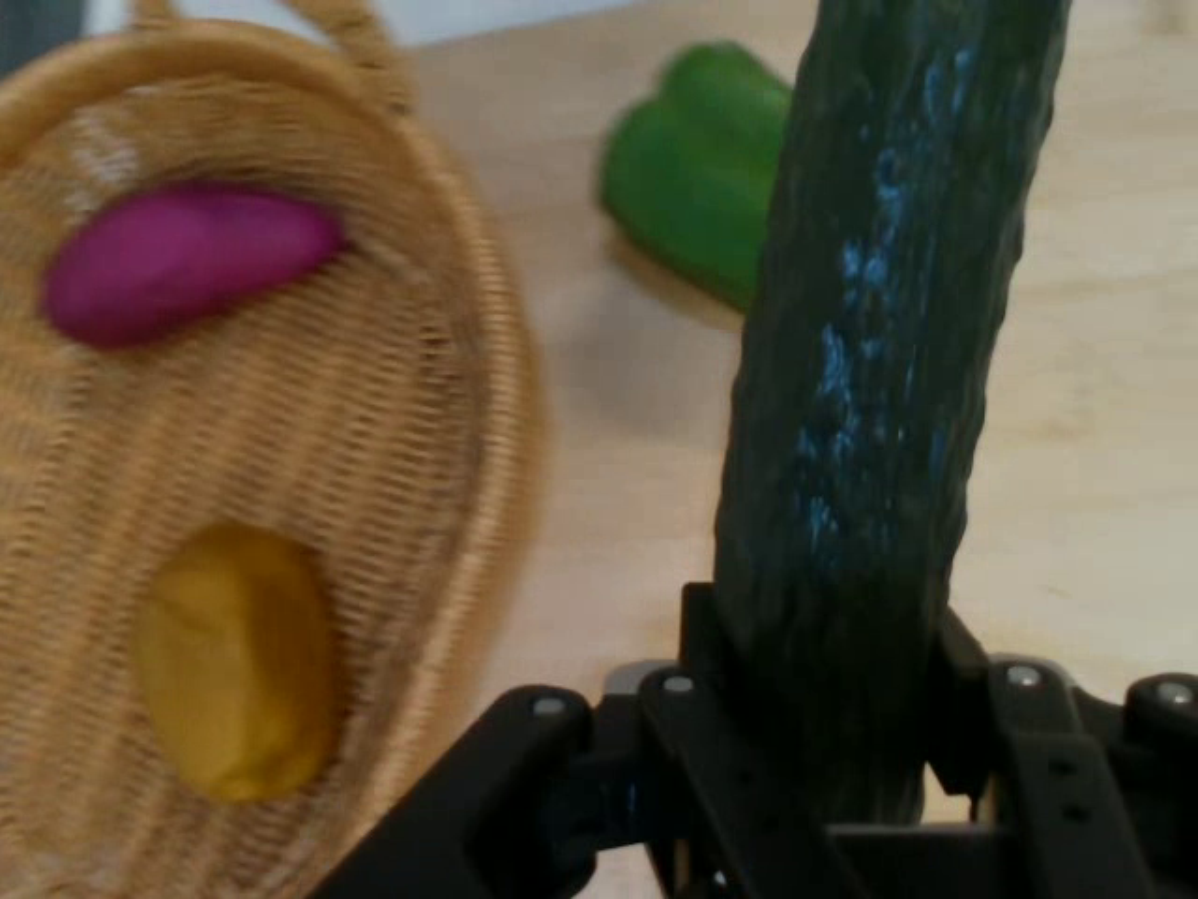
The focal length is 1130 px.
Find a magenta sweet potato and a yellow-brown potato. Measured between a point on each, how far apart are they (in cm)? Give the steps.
Magenta sweet potato: at (184, 259), depth ≈ 38.6 cm
Yellow-brown potato: at (234, 656), depth ≈ 36.9 cm
Offset in the image plane ≈ 13.3 cm
Depth offset = 38.6 − 36.9 = 1.7 cm
Distance = √(offset in the image plane² + depth offset²) = √(13.3² + 1.7²) = 13.4 cm
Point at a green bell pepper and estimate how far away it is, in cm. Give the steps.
Pixel: (702, 158)
Opposite edges: (667, 269), (718, 42)
Size in pixels = √((718 − 667)² + (269 − 42)²) = 233 px
Physical size ≈ 6.6 cm
Distance = focal length × physical size / size in pixels = 1130 × 6.6 / 233 = 32.0 cm
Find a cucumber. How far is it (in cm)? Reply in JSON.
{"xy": [880, 394], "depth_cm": 14.1}
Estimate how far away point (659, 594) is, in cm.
38.2
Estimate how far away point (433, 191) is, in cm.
34.6
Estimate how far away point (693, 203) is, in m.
0.327
